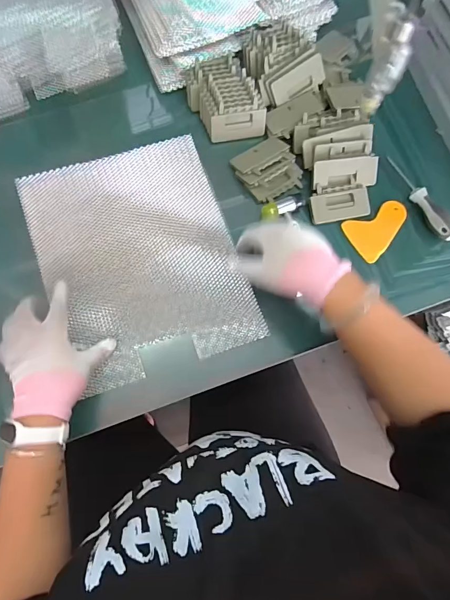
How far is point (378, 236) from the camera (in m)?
0.529
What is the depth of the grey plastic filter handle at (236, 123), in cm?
56.1
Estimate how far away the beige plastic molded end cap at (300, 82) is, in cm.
56.1
